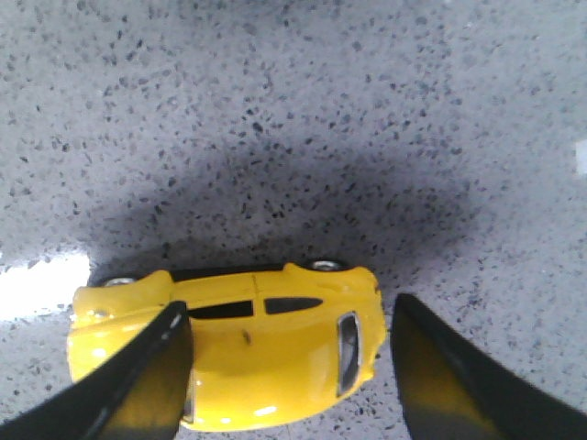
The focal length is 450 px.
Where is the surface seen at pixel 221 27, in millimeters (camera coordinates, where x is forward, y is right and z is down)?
(150, -23, -60)

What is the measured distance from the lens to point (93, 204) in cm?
15.1

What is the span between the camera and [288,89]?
15.7 centimetres

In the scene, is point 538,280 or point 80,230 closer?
point 80,230

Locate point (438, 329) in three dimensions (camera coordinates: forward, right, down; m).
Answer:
(0.094, 0.031, 0.025)

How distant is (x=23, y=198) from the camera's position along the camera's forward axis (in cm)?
14.7

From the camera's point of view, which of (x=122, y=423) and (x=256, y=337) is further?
(x=256, y=337)

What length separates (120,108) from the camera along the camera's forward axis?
0.149 metres

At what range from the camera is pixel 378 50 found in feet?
0.528

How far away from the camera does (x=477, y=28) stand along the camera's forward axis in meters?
0.166

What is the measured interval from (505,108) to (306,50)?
0.261ft

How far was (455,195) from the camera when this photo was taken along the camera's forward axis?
0.573ft

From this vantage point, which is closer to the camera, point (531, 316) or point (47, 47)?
point (47, 47)

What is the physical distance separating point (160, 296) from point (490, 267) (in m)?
0.128

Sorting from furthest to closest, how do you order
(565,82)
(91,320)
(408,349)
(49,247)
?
(565,82) > (49,247) > (91,320) > (408,349)

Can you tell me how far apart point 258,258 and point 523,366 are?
123 millimetres

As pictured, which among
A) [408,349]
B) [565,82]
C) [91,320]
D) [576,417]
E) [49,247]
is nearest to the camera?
[576,417]

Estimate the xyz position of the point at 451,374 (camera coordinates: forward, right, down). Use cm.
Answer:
(7.9, 2.8, 2.9)

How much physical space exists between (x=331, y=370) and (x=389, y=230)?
6.6 centimetres

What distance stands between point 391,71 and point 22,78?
122mm

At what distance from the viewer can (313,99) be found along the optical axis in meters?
0.159

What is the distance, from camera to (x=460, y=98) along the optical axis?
16.9 cm
